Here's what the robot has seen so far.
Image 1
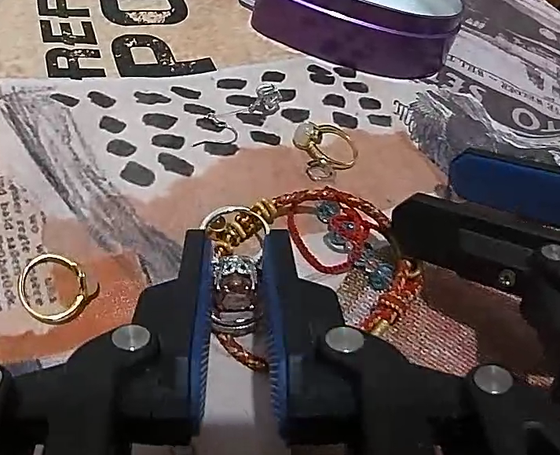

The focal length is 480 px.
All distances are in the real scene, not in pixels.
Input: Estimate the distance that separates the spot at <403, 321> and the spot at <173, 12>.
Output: ~164 millimeters.
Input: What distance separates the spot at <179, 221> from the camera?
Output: ~144 millimeters.
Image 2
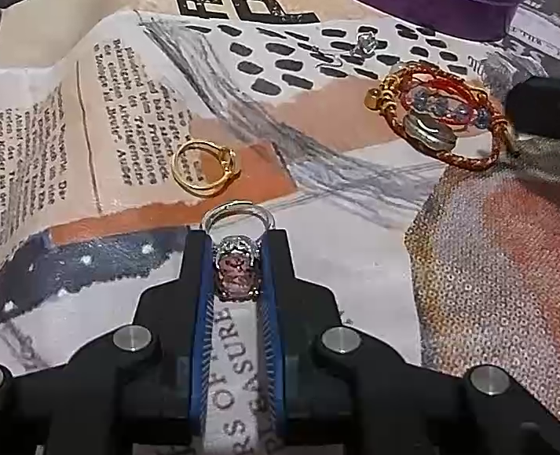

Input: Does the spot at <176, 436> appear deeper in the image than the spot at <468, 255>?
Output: No.
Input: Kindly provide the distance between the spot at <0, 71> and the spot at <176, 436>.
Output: ~172 millimeters.
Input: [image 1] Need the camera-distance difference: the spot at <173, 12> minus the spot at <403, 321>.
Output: ~67 millimeters.
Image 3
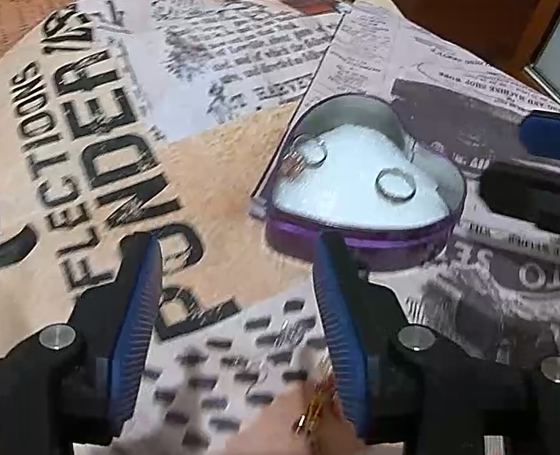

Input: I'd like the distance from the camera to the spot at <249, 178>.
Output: ~268 millimeters.
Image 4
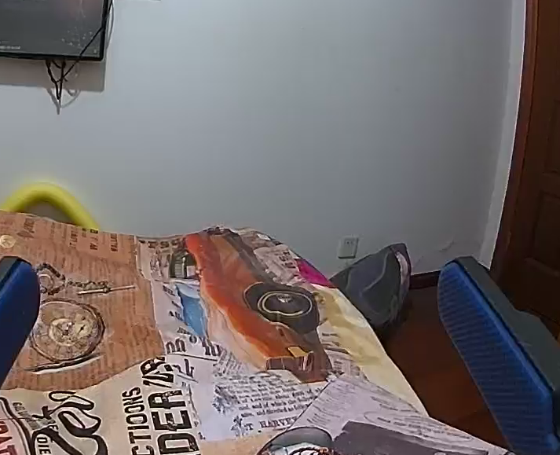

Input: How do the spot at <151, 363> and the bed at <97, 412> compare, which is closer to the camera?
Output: The bed at <97, 412>.
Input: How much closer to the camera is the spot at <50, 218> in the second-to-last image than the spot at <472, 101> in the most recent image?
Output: 1871 millimeters.
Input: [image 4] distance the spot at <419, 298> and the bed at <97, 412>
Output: ~1932 millimeters.
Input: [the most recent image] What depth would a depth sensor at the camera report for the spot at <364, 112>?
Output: ~1887 millimeters.
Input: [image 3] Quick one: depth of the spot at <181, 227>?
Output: ~243 millimeters.
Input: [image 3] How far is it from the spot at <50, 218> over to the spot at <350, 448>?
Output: ~181 millimeters.
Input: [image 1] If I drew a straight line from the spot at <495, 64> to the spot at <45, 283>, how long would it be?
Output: ~240 millimeters.
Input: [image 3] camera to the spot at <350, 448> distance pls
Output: ~184 millimeters.
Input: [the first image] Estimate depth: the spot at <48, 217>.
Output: ~131 millimeters.
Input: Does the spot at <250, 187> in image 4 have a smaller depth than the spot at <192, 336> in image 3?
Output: No.
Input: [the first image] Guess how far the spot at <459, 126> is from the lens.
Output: ~206 millimeters.
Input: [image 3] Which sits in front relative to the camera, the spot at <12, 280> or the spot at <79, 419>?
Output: The spot at <79, 419>.
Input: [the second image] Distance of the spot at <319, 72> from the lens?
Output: ~188 millimeters.
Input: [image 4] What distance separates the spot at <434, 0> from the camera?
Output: ~1852 millimeters.
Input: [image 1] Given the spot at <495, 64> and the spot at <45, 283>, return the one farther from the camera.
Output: The spot at <495, 64>.
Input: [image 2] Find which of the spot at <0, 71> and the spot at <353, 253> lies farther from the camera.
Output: The spot at <0, 71>.
